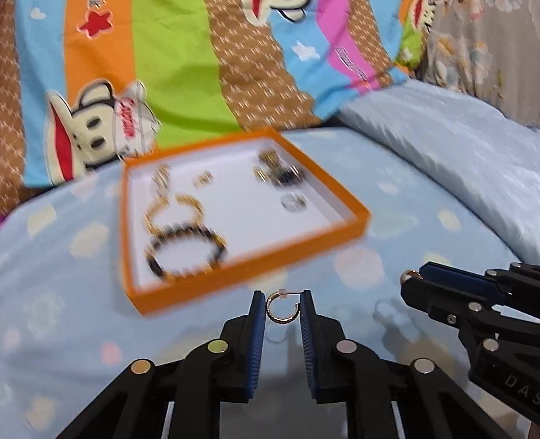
the pale blue spotted quilt seen at [74, 335] depth from viewpoint = 5.7 inches
the spot at [435, 205] distance from lens = 11.0 inches
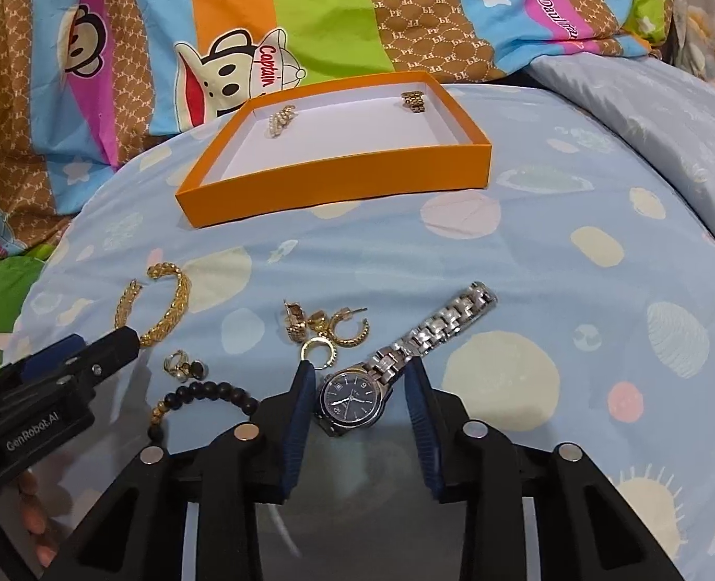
the orange box seen at [338, 184] depth from viewpoint = 7.5 inches
the silver watch seen at [352, 399] distance from lens = 4.5 inches
